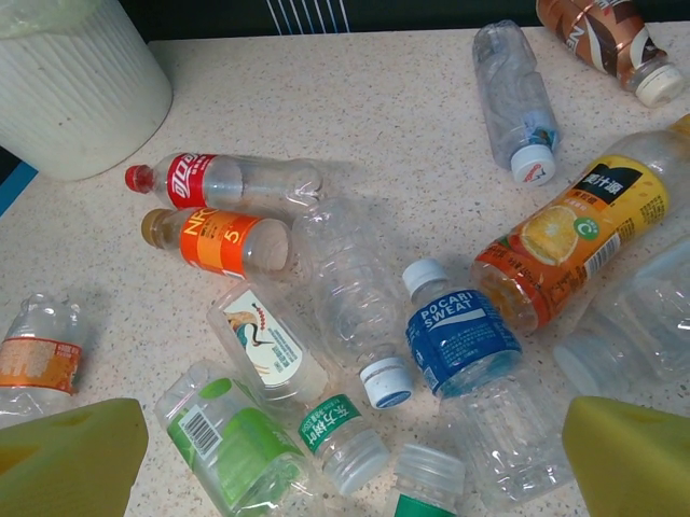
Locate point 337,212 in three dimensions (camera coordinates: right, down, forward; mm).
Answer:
(-7, -40, 340)

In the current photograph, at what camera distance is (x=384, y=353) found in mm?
282

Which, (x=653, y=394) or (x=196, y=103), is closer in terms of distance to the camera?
(x=653, y=394)

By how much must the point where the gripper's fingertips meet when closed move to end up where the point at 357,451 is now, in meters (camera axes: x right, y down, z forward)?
(0.005, 0.079, 0.160)

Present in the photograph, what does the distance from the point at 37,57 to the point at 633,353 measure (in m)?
0.56

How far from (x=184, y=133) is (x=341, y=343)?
397mm

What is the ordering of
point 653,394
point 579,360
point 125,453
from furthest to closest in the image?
point 653,394 → point 579,360 → point 125,453

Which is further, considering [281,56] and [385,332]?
[281,56]

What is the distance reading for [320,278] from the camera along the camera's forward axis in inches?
12.18

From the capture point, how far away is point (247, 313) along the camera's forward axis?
304 mm

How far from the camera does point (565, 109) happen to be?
39.8 cm

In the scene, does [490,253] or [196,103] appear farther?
[196,103]

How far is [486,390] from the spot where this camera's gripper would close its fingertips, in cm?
17.5

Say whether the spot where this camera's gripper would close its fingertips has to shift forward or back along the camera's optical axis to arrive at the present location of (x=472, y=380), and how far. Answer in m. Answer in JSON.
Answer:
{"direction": "forward", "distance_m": 0.151}

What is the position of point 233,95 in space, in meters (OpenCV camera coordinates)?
(-0.150, -0.222, 0.556)

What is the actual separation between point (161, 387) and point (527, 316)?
0.980 ft

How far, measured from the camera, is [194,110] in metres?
0.56

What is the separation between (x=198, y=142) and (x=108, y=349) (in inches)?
10.54

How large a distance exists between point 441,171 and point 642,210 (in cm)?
17.0

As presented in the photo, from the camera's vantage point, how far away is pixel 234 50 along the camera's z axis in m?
0.62

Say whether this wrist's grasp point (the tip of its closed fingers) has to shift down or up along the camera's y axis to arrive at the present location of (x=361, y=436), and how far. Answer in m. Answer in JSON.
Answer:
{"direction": "down", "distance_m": 0.073}

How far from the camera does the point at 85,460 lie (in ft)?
0.24

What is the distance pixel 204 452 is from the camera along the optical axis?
0.857 ft

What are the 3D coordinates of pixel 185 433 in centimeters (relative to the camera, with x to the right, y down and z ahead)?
(-10.4, 11.0, 27.1)

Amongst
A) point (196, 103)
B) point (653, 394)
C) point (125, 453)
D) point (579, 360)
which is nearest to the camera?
point (125, 453)

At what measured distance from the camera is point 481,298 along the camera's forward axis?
0.27 metres
